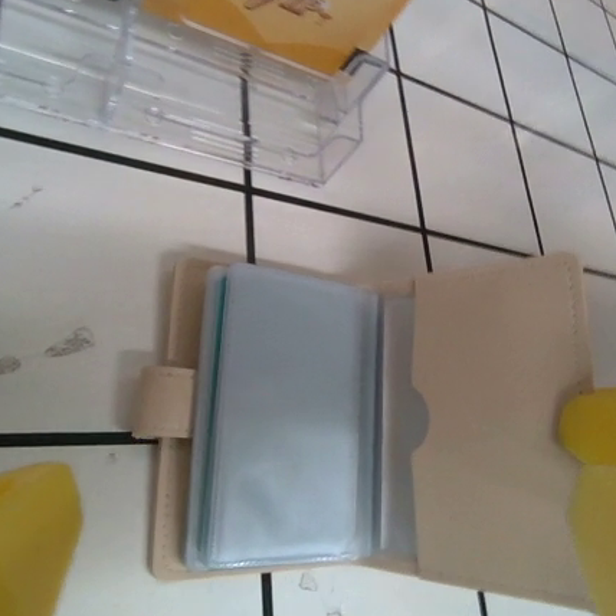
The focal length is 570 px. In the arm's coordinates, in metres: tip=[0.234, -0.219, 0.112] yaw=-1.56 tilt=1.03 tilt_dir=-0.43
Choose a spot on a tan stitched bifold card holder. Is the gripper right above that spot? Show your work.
Tan stitched bifold card holder: pixel (500, 349)
Where the gripper would land: (127, 514)
Gap right in the picture: about 0.093 m
Gap up in the picture: about 0.050 m
Picture right, in the arm's axes = (cos(yaw), sin(yaw)) = (cos(-1.56), sin(-1.56)) = (0.011, -1.000)
Picture up, in the arm's axes = (-sin(yaw), cos(yaw)) = (1.000, 0.011)
Move = gap right * picture right + gap up * picture up = 0.093 * (0.011, -1.000) + 0.050 * (1.000, 0.011) = (0.051, -0.092) m
New position = tip + move = (0.234, -0.219) + (0.051, -0.092) = (0.285, -0.311) m
Distance to move = sqrt(0.051^2 + (-0.092)^2) = 0.105 m
Lined up (within 0.02 m)? 0.105 >= 0.02, so no
